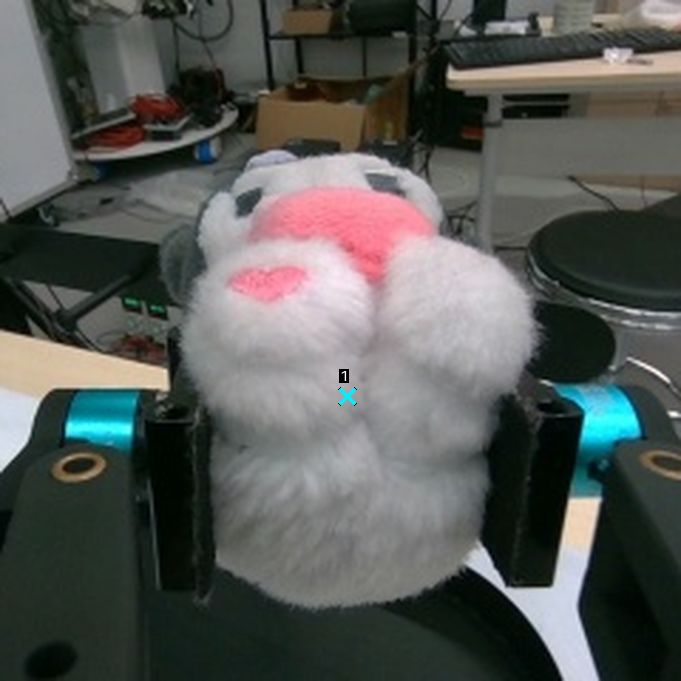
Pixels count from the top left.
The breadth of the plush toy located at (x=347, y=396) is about 1.8 in.
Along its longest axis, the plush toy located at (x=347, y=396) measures 2.7 in.
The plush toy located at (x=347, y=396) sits 3.0 in from the camera.
